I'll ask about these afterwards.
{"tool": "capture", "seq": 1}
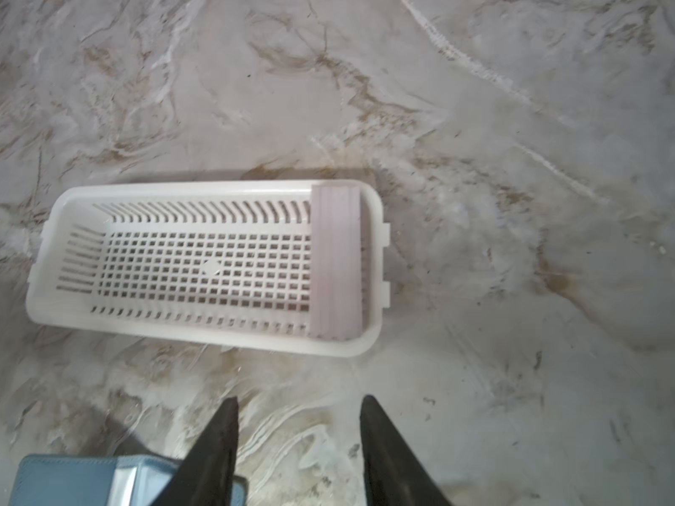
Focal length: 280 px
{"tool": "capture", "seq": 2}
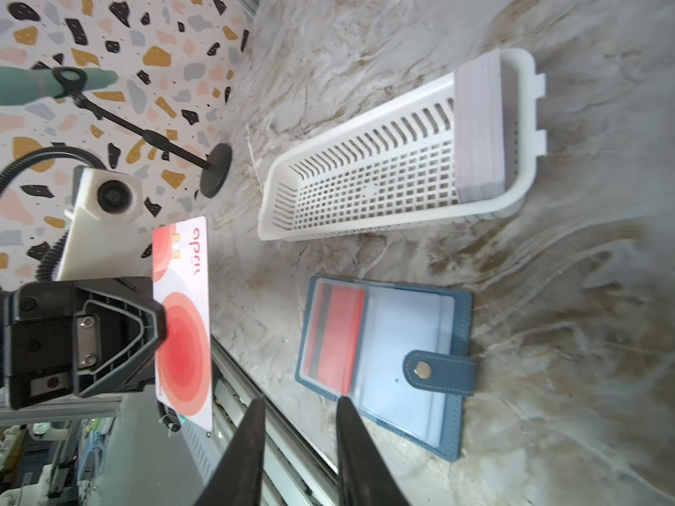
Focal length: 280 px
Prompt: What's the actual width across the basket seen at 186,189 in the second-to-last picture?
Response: 0.108 m

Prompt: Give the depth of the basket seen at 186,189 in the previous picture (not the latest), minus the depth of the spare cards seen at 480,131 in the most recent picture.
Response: 0.051 m

